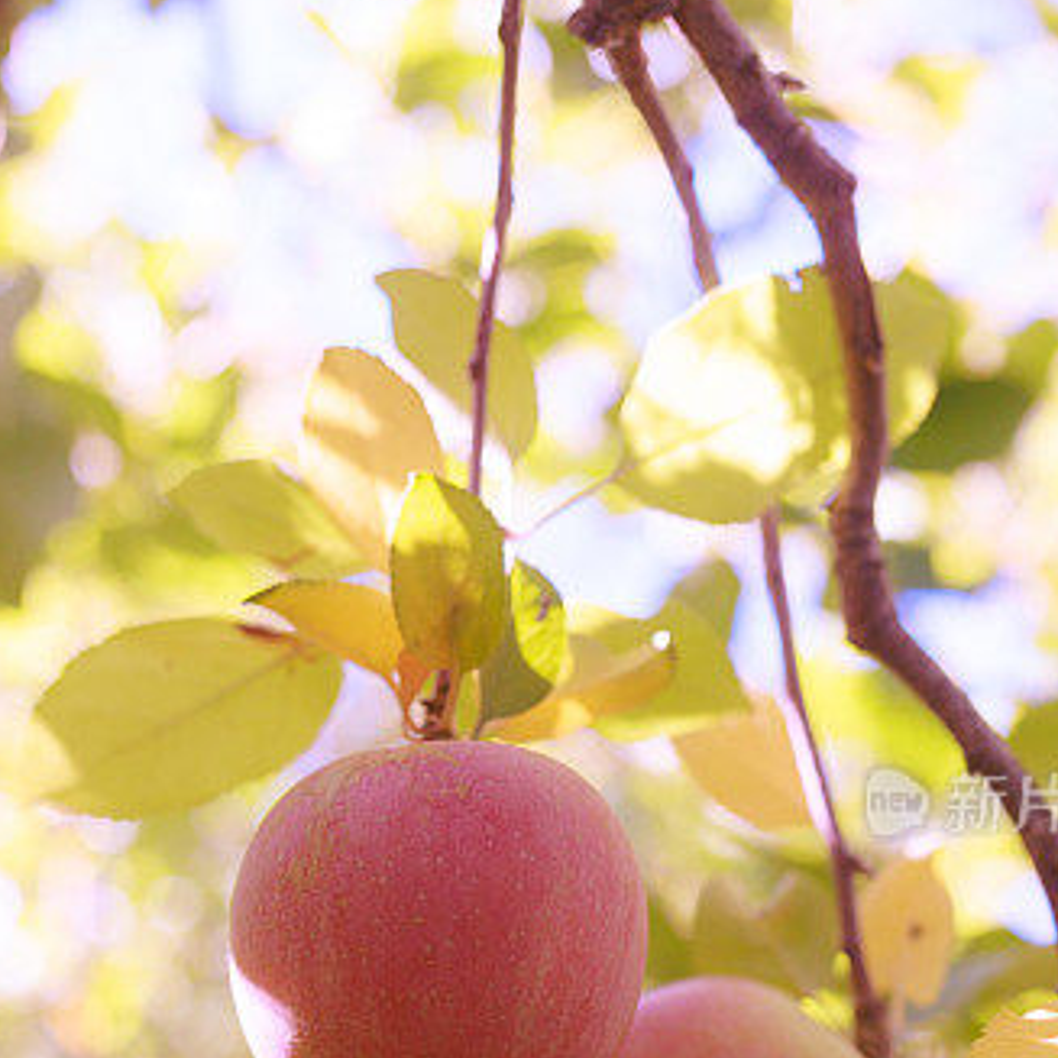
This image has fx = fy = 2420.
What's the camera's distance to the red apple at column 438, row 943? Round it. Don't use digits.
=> forty centimetres
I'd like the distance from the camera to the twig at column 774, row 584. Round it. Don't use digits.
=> fifty-one centimetres
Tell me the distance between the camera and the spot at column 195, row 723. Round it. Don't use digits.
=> forty-eight centimetres
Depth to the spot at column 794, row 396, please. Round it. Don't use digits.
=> forty-seven centimetres
